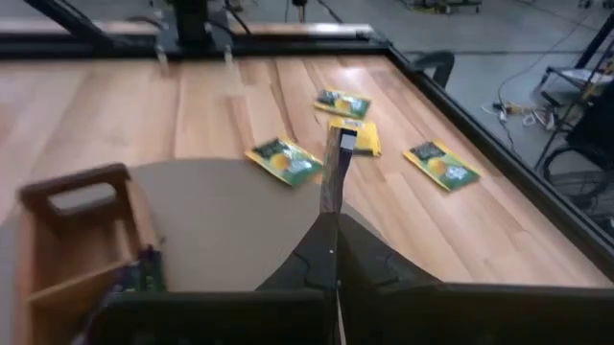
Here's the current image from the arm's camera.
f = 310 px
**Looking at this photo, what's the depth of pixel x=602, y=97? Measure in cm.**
approx. 169.4cm

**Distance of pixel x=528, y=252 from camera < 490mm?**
yes

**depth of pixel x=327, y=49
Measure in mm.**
approx. 592mm

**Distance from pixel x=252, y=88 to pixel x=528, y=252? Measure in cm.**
approx. 40.5cm

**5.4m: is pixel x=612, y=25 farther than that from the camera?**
no

